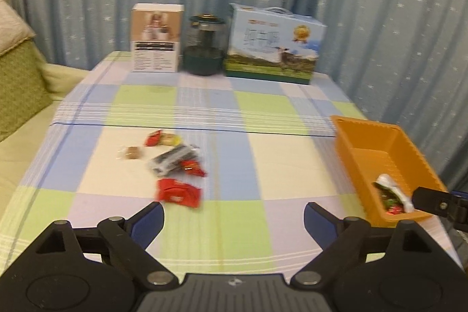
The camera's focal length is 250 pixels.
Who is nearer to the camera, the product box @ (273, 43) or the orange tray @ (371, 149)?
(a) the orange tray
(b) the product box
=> a
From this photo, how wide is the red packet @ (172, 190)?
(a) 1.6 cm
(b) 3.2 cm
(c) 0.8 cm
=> b
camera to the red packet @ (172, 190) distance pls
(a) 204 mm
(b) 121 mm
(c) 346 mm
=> c
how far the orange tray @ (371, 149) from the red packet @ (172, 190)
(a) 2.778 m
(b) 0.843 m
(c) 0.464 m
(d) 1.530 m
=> c
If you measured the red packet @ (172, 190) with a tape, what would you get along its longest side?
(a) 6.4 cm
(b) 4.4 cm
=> a
